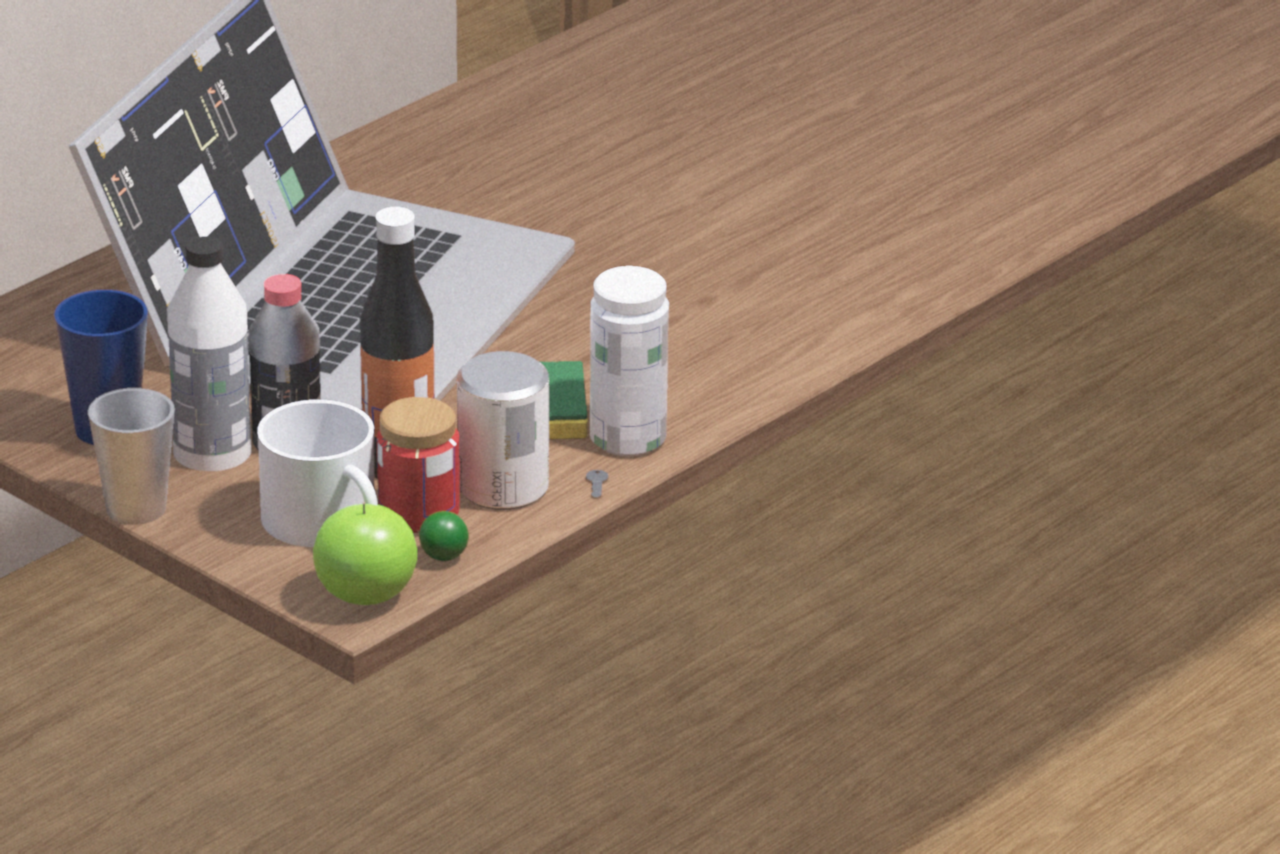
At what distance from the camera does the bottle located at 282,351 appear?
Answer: 396 centimetres
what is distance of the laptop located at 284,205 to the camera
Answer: 430 centimetres
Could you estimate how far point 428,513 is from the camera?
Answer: 390 centimetres
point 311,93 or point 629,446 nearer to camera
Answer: point 629,446
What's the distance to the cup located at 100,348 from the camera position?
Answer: 397 centimetres
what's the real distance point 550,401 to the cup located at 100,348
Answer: 38 centimetres
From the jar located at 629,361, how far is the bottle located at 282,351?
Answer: 28 centimetres
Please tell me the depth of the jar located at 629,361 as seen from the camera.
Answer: 397 centimetres
